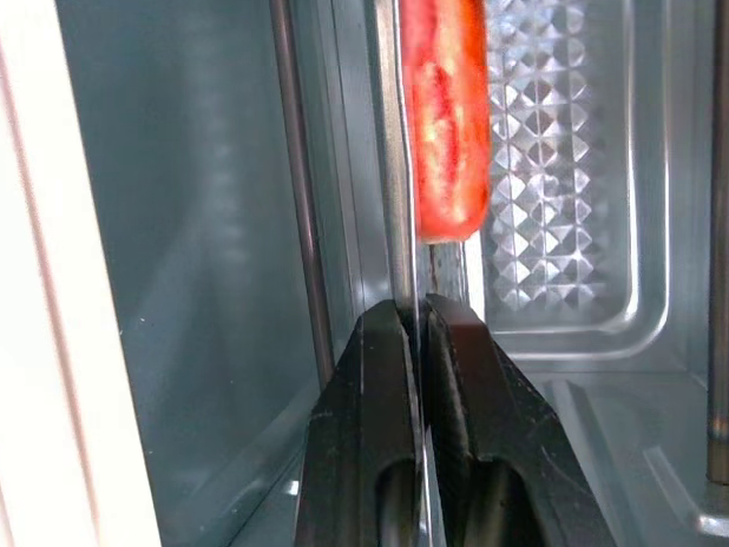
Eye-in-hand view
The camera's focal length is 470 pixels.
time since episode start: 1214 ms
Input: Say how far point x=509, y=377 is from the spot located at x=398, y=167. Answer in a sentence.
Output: The distance separating point x=509, y=377 and the spot located at x=398, y=167 is roughly 1.6 inches.
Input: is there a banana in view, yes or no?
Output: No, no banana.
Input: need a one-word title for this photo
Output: Metallic
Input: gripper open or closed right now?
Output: The gripper looks closed, with its fingers together around a thin metal piece.
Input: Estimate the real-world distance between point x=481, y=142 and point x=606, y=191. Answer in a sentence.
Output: distance from point x=481, y=142 to point x=606, y=191 is roughly 9.5 inches
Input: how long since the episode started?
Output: It has been 1214 ms since the episode started.
